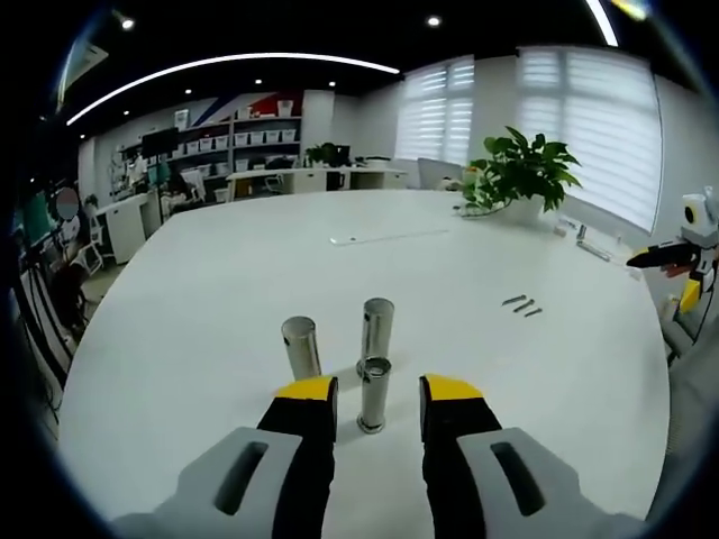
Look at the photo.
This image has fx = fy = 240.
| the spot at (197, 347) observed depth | 7 in |
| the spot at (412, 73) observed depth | 120 in |
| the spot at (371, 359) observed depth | 4 in |
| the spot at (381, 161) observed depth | 134 in |
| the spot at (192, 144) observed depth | 123 in |
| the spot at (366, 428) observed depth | 5 in |
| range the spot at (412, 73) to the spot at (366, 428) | 185 in |
